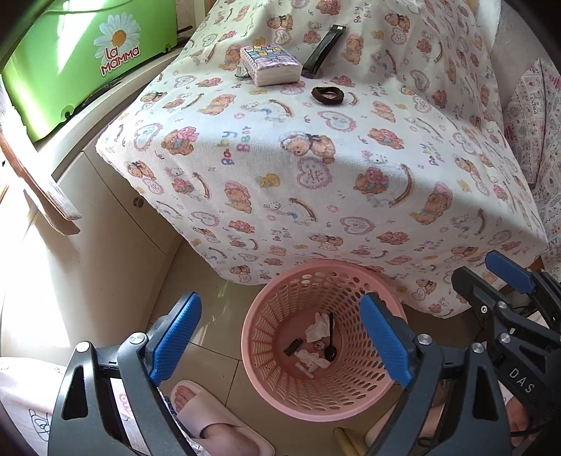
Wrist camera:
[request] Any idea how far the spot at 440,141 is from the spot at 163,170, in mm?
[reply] 279 mm
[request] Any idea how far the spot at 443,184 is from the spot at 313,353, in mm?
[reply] 433 mm
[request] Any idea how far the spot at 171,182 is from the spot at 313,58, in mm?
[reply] 231 mm
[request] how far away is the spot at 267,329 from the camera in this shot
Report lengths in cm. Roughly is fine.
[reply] 38 cm
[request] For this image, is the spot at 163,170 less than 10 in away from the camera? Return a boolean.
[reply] true
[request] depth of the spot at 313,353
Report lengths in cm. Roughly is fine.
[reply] 43 cm
